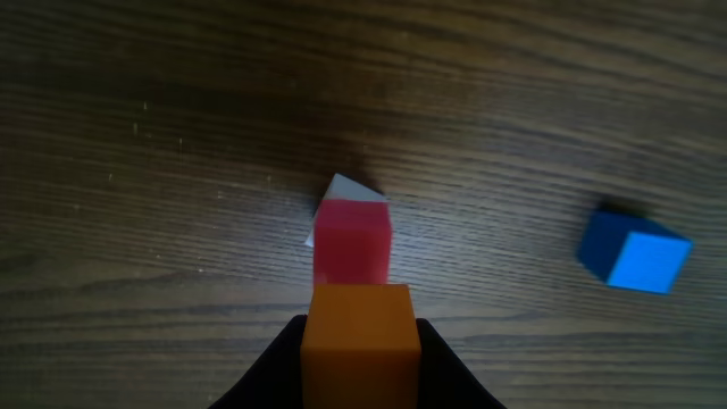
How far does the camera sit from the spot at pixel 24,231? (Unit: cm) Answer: 18.0 cm
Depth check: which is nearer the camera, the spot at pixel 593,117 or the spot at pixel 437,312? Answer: the spot at pixel 593,117
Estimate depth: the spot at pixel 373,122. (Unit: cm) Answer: 15.9 cm
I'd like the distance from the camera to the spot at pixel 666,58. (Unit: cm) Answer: 14.9 cm
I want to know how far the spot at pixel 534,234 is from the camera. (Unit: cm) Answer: 17.5 cm
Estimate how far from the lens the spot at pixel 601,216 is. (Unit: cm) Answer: 16.5 cm
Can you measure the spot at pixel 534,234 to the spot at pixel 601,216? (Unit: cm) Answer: 2.9 cm
